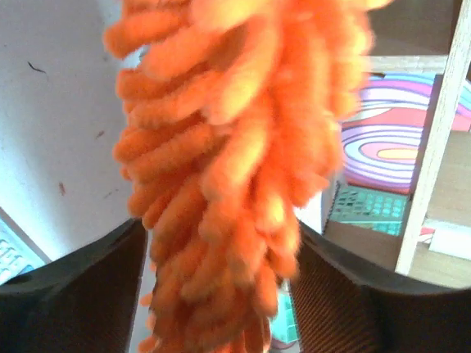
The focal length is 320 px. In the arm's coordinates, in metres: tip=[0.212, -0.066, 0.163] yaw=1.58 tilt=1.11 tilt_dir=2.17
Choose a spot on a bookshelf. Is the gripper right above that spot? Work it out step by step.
Bookshelf: at (438, 150)
Going straight down, the gripper lands at: (23, 167)
Error right in the picture: about 0.143 m
Error up in the picture: about 0.014 m
Picture right, in the arm's axes = (cos(yaw), sin(yaw)) = (cos(1.58), sin(1.58)) = (-0.009, 1.000)
Picture up, in the arm's axes = (-sin(yaw), cos(yaw)) = (-1.000, -0.009)
Move = error right * picture right + error up * picture up = 0.143 * (-0.009, 1.000) + 0.014 * (-1.000, -0.009) = (-0.015, 0.143) m
Goal = tip + move = (0.212, -0.066) + (-0.015, 0.143) = (0.197, 0.077) m
Distance to move = sqrt((-0.015)^2 + 0.143^2) = 0.144 m
Lined up (within 0.02 m)? 0.144 >= 0.02, so no
